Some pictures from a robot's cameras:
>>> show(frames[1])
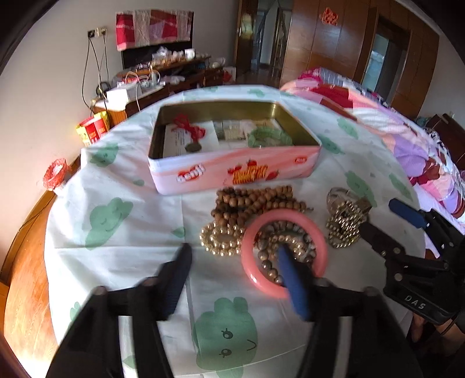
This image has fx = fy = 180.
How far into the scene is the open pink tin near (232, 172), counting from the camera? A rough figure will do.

The camera is 18 centimeters from the open pink tin near (232, 172).

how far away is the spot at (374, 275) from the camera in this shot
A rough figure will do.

That's 13 centimeters.

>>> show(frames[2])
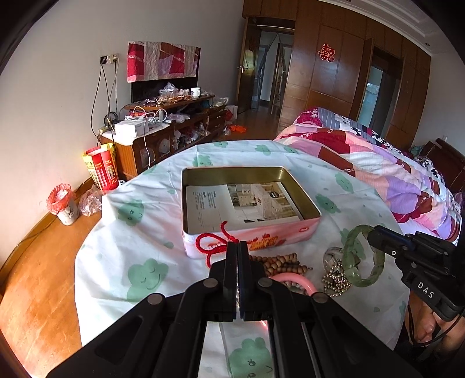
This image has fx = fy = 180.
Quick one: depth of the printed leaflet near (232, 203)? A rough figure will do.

The depth is 31 centimeters.

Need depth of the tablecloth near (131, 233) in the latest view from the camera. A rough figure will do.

About 21 centimeters.

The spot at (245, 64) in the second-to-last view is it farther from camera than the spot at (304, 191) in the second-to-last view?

yes

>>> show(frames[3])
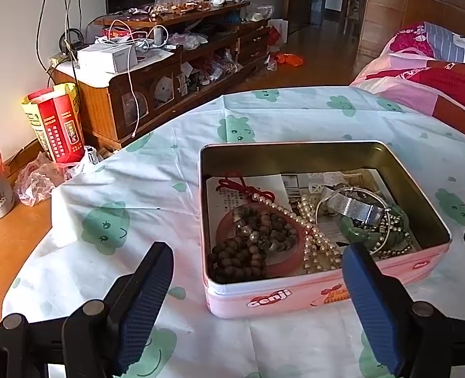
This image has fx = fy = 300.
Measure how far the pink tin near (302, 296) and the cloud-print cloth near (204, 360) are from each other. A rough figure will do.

It's about 8 centimeters.

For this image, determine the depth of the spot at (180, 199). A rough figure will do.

Approximately 28 centimeters.

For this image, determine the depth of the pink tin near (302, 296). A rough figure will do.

Approximately 19 centimeters.

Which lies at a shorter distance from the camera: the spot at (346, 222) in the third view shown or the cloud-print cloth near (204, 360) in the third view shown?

Should be the cloud-print cloth near (204, 360) in the third view shown.

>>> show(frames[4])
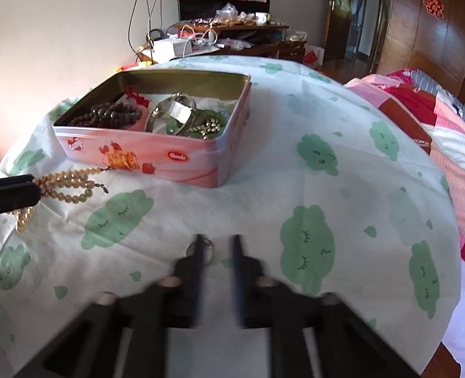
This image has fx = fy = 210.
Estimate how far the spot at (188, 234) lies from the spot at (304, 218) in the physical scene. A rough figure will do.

It comes to 9 centimeters.

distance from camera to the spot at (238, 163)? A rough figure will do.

Looks like 19 centimeters.

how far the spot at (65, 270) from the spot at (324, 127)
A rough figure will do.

Estimated: 30 centimeters.

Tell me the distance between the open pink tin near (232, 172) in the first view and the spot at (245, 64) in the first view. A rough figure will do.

Around 380 centimeters, point to point.

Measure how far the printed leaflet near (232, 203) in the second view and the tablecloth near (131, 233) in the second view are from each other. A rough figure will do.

Around 17 centimeters, point to point.

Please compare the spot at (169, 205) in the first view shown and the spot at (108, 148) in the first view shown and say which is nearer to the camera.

It looks like the spot at (169, 205) in the first view shown is nearer.

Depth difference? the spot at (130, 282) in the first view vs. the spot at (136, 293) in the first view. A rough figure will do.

Something like 5 centimeters.

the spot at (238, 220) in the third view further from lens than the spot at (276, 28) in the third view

no

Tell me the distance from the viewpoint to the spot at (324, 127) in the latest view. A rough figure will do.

Its depth is about 24 centimeters.

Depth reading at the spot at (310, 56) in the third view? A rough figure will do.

Around 253 centimeters.

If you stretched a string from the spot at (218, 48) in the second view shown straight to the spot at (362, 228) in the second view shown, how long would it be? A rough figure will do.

Straight line: 273 centimeters.

